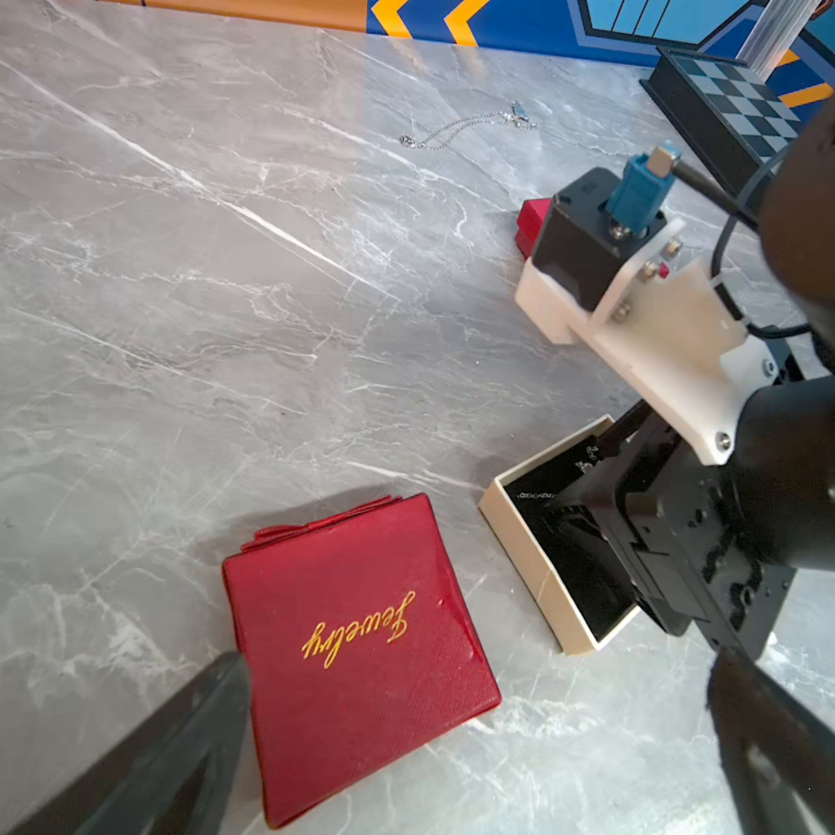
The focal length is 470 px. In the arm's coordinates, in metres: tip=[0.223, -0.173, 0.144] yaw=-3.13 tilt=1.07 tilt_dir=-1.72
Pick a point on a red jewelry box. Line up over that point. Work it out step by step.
Red jewelry box: pixel (360, 645)
Where the gripper would land: (406, 702)
Offset right in the picture ≈ -0.020 m
Offset up in the picture ≈ 0.017 m
Picture right, in the arm's axes = (cos(yaw), sin(yaw)) = (cos(-3.13), sin(-3.13)) = (-1.000, -0.012)
Picture up, in the arm's axes = (-sin(yaw), cos(yaw)) = (0.012, -1.000)
Move = offset right × picture right + offset up × picture up = -0.020 × (-1.000, -0.012) + 0.017 × (0.012, -1.000) = (0.020, -0.017) m
Target = tip + move = (0.223, -0.173) + (0.020, -0.017) = (0.243, -0.190) m
Distance to move = √(0.020² + (-0.017)²) = 0.026 m
Lined up to begin with (within 0.02 m)? 0.026 ≥ 0.02, so no
